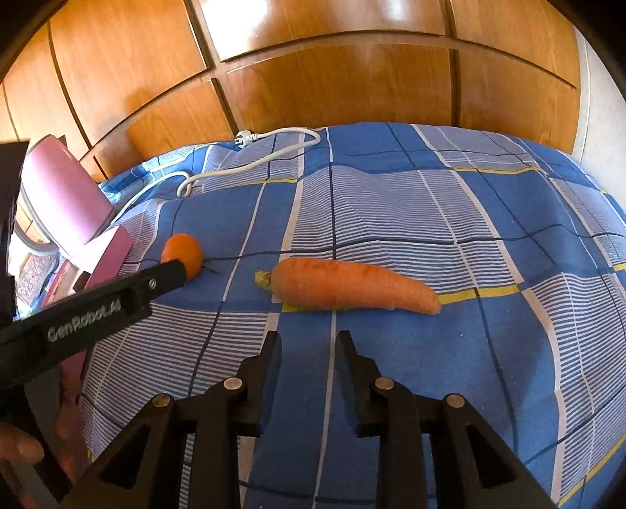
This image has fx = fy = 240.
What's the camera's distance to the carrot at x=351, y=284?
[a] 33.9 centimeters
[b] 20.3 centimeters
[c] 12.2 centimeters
[c] 12.2 centimeters
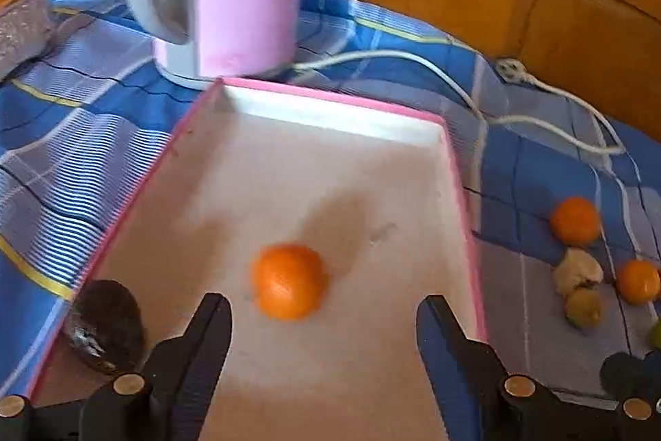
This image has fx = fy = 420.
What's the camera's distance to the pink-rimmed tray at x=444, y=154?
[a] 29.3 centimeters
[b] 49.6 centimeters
[a] 29.3 centimeters
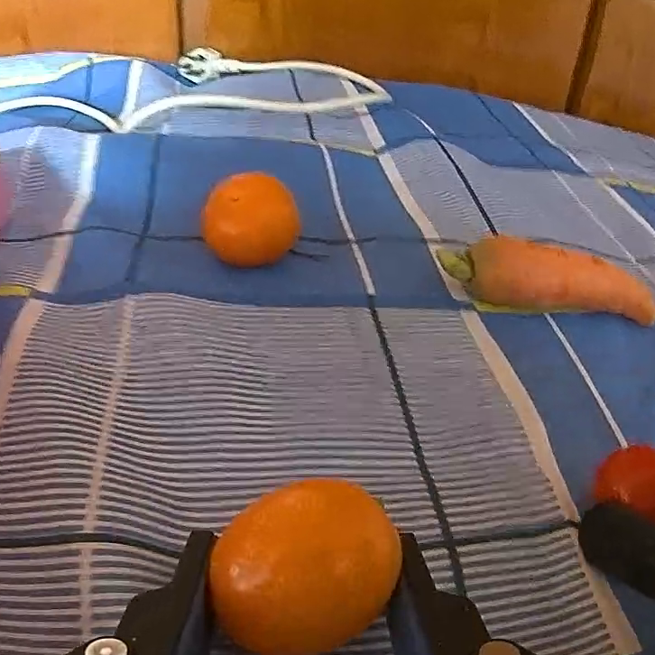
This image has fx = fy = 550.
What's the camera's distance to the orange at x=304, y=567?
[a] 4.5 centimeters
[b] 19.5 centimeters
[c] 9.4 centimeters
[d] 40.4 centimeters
[c] 9.4 centimeters
